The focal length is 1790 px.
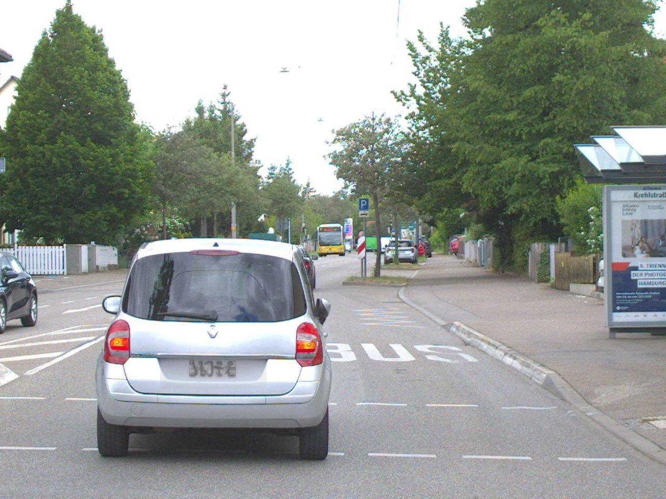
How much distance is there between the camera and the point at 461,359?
79.9ft

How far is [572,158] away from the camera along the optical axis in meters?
55.4

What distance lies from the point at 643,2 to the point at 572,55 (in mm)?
2711

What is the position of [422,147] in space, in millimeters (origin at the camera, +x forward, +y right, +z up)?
(59775, 2958, 3355)

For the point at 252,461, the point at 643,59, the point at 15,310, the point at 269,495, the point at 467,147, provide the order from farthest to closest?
the point at 467,147 → the point at 643,59 → the point at 15,310 → the point at 252,461 → the point at 269,495

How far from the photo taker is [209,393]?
38.8 ft

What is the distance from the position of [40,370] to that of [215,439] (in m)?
8.66

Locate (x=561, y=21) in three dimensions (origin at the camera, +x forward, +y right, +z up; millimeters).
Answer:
(55459, 7016, 6979)

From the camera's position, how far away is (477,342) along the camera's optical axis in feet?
94.1

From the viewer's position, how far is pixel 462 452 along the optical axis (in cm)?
1363

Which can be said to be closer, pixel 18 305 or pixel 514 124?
pixel 18 305

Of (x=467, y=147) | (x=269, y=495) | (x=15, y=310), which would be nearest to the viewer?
(x=269, y=495)

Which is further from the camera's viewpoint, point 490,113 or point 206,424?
point 490,113

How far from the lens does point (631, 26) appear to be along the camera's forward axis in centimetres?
6202

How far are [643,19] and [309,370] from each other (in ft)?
148

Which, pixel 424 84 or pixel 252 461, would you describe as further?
pixel 424 84

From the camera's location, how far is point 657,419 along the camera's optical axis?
16.1 meters

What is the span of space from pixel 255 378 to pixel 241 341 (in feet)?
0.87

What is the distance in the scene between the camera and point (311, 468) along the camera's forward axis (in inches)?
489

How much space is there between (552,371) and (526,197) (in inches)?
1445

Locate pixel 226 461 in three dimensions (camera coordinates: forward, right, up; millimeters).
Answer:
(12739, -756, -1499)

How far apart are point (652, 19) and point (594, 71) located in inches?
112

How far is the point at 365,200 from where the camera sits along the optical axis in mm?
60626
